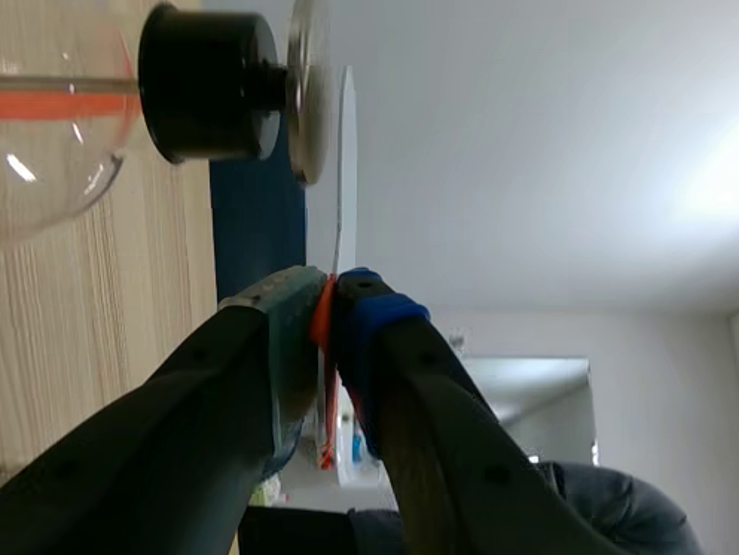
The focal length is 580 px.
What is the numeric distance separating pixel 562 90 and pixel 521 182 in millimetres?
403

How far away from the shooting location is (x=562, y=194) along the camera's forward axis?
5.826 feet

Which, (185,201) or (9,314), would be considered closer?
(9,314)

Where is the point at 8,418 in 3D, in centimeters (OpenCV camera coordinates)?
(-16.2, 6.3, 26.3)

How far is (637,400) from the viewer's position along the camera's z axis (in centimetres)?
252.6

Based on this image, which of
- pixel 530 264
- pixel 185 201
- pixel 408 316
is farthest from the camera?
pixel 530 264

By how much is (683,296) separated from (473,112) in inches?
61.09

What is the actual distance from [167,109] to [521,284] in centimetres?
238.5

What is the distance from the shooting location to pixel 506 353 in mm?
2662

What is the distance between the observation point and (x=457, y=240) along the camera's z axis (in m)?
2.10

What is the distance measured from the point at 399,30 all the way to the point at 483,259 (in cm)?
116.3

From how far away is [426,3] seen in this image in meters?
1.16

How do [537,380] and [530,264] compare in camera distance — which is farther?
[537,380]

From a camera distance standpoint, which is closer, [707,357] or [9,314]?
[9,314]

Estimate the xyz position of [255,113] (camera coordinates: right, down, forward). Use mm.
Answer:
(-27, -39, 140)

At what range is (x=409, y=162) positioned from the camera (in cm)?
168.3

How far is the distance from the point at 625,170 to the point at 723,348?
141.9 centimetres

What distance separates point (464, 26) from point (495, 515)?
4.218ft

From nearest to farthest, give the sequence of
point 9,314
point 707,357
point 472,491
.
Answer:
point 472,491 < point 9,314 < point 707,357

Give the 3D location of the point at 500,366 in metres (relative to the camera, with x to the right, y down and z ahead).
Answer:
(0.610, 0.416, 2.693)

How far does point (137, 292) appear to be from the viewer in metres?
0.39

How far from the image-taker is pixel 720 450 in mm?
2417

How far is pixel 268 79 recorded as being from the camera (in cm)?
13.9
